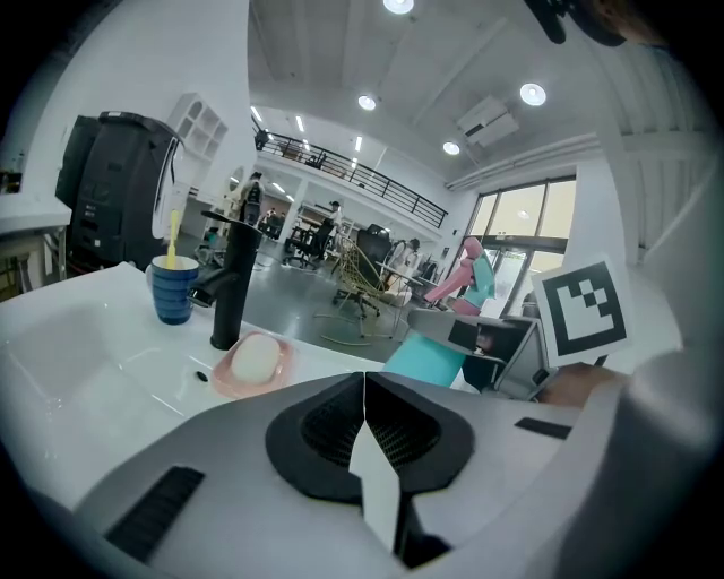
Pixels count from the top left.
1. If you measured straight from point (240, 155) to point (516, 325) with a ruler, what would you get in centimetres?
443
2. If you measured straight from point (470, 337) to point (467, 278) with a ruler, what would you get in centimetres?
6
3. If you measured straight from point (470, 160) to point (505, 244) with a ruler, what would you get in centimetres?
317
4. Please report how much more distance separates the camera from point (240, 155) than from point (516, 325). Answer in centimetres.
237
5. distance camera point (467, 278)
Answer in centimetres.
16
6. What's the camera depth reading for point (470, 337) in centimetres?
13
